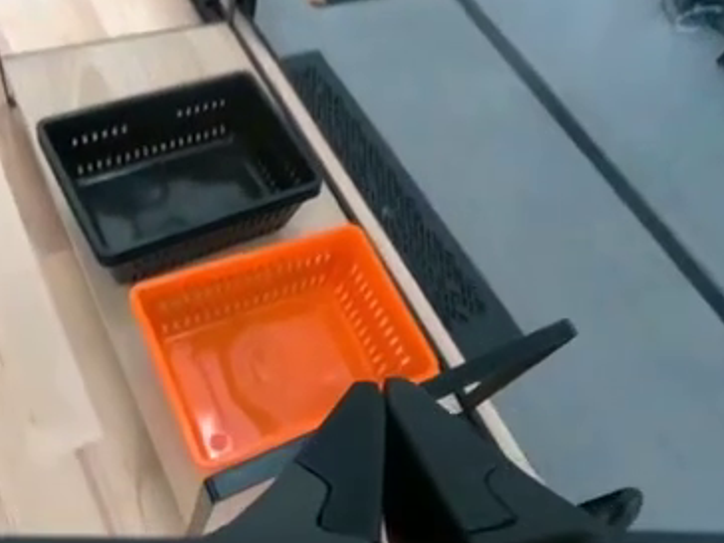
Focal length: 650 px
Question: What is the separation between the fingertips and the black basket at pixel (180, 166)?
Answer: 40.3 centimeters in a straight line.

Question: Left or right: which way must the jaws travel to line up with the orange basket at pixel (277, 323)?
Answer: Left, no doubt.

